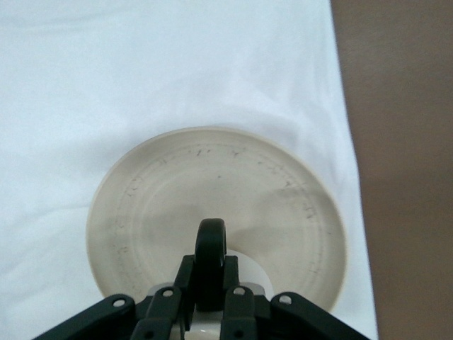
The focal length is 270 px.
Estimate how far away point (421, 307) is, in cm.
25.6
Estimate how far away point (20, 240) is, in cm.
28.1
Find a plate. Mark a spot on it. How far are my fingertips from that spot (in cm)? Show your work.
Where the fingertips would meet: at (210, 270), depth ≈ 16.4 cm
Plate: at (186, 176), depth ≈ 24.2 cm
Forward = object depth - fingertip depth = 24.2 - 16.4 = 7.8 cm
Right of the fingertips ≈ -2.6 cm
Down from the fingertips ≈ -5.5 cm
Straight-line distance = sqrt(forward^2 + right^2 + down^2) = sqrt(7.8^2 + (-2.6)^2 + (-5.5)^2) = 9.9 cm
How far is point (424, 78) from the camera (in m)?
0.213
